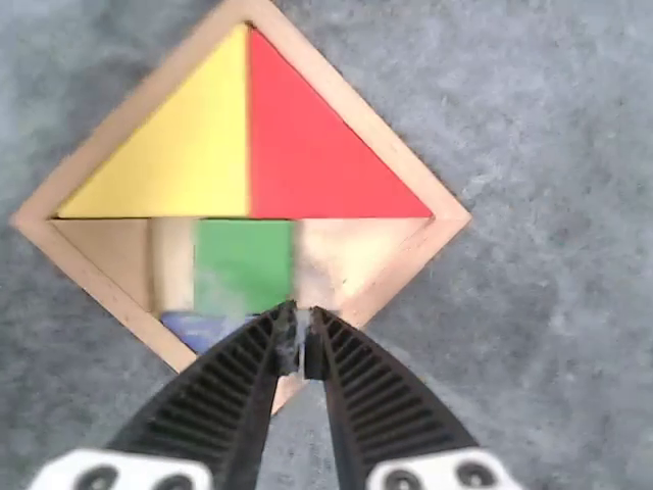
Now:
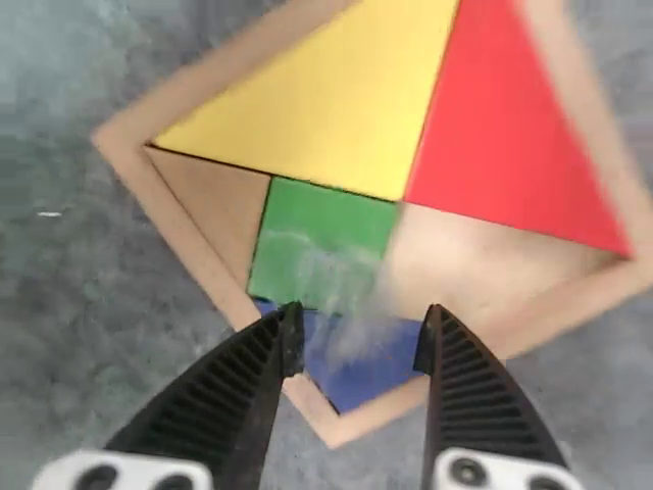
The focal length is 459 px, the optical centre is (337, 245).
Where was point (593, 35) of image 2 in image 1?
[357, 70]
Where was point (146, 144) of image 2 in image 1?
[51, 218]
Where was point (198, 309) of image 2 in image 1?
[119, 340]
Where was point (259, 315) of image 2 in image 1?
[165, 330]
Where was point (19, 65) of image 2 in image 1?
out of view
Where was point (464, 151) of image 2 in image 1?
[286, 169]
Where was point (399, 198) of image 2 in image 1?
[246, 213]
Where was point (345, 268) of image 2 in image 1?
[222, 275]
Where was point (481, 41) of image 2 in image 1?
[274, 92]
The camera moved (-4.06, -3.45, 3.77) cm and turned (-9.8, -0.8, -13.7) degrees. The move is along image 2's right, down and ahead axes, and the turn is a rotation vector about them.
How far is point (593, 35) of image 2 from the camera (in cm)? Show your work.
Same point in image 1: (357, 70)
Lens distortion: small
With the camera's turn undone = (357, 70) rotated by (9.8, 0.8, 13.7) degrees = (420, -15)
Disparity in x = 420 − 593 = -173 px
Pixels from centre = 420 − 337 = 83 px
Depth = (focal length × move right − pixels from centre × move ahead) / disparity = (459 × (-4.06) − 83 × 3.77) / (-173) = (-1863.54 − 312.91) / (-173) = -2176.45 / (-173) = 12.6 cm
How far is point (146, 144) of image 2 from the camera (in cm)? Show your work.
Same point in image 1: (51, 218)
Lens distortion: small
With the camera's turn undone = (51, 218) rotated by (9.8, 0.8, 13.7) degrees = (74, 70)
Disparity in y = 70 − 144 = -74 px
Pixels from centre = 70 − 245 = -175 px
Depth = (focal length × move down − pixels from centre × move ahead) / disparity = (459 × (-3.45) − (-175) × 3.77) / (-74) = (-1583.55 − (-659.75)) / (-74) = -923.8 / (-74) = 12.5 cm
